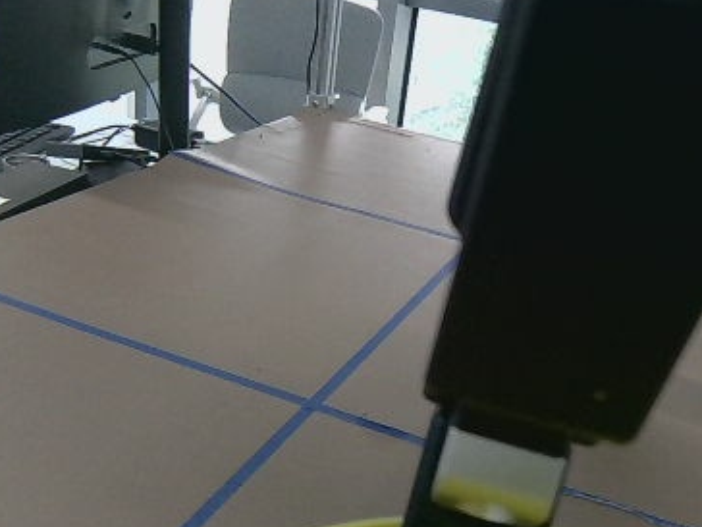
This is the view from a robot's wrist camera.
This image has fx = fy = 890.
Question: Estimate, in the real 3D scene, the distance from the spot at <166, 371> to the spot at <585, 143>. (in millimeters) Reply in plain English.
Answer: The segment joining the spot at <166, 371> and the spot at <585, 143> has a length of 629 mm.

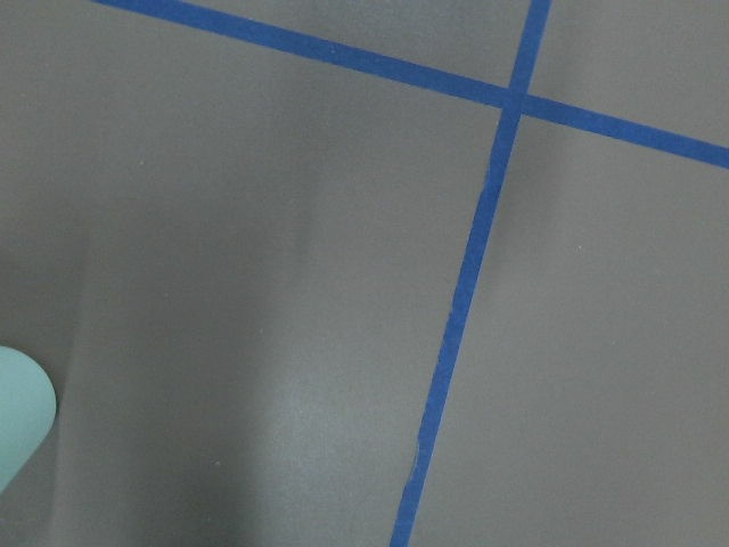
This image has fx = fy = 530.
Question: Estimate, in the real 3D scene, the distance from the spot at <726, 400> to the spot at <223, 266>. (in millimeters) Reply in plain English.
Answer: The segment joining the spot at <726, 400> and the spot at <223, 266> has a length of 284 mm.

